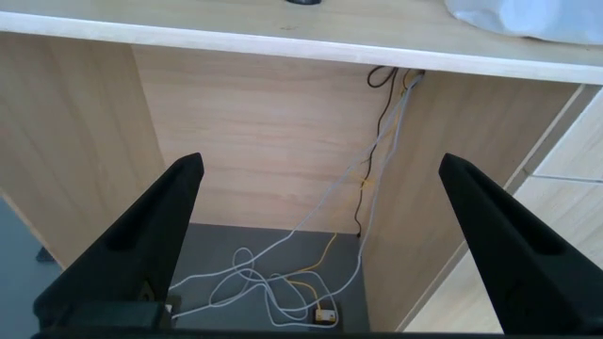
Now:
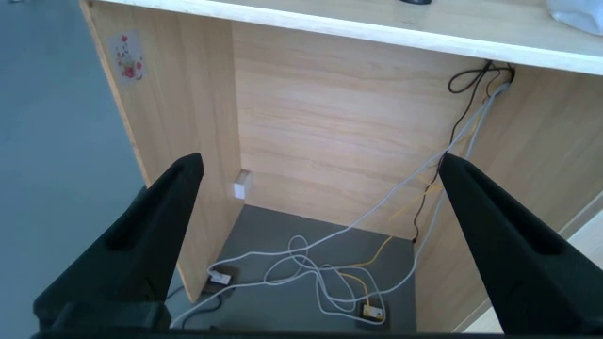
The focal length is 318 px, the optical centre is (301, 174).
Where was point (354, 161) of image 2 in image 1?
[288, 165]
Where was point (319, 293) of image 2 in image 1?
[270, 306]
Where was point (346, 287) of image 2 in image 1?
[296, 295]
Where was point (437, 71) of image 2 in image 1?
[353, 67]
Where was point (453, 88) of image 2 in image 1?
[372, 82]
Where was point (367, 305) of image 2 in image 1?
[319, 309]
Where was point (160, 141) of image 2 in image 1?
[39, 178]
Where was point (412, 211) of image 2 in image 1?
[353, 207]
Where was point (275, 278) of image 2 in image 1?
[221, 298]
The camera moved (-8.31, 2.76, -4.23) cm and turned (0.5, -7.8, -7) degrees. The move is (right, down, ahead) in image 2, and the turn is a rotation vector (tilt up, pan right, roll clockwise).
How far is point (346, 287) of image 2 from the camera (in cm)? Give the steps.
Same point in image 1: (296, 295)
Lens distortion: small
With the camera's turn undone = (296, 295) rotated by (-0.5, 7.8, 7) degrees = (324, 300)
Disparity in x = 324 − 346 = -22 px
Pixels from centre = 324 − 301 = 23 px
Depth = (focal length × move right − pixels from centre × move ahead) ÷ disparity = (318 × (-8.31) − 23 × (-4.23)) ÷ (-22) = (-2642.58 − (-97.29)) ÷ (-22) = -2545.29 ÷ (-22) = 115.7 cm
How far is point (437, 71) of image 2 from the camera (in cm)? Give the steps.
Same point in image 1: (353, 67)
Lens distortion: small
With the camera's turn undone = (353, 67) rotated by (-0.5, 7.8, 7) degrees = (412, 76)
Disparity in x = 412 − 437 = -25 px
Pixels from centre = 412 − 301 = 111 px
Depth = (focal length × move right − pixels from centre × move ahead) ÷ disparity = (318 × (-8.31) − 111 × (-4.23)) ÷ (-25) = (-2642.58 − (-469.53)) ÷ (-25) = -2173.05 ÷ (-25) = 86.9 cm
